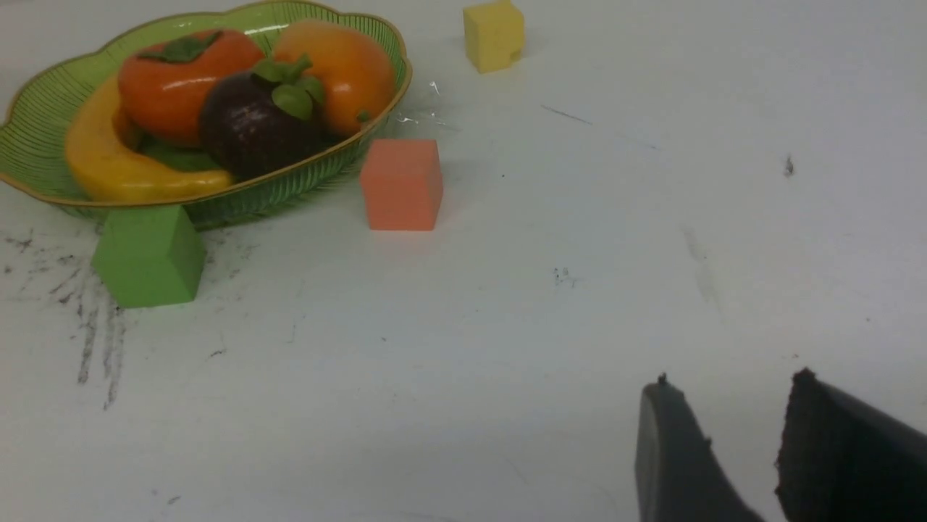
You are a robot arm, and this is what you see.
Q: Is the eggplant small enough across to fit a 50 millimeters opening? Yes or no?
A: No
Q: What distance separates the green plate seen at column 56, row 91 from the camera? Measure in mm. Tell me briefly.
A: Close to 428 millimeters.
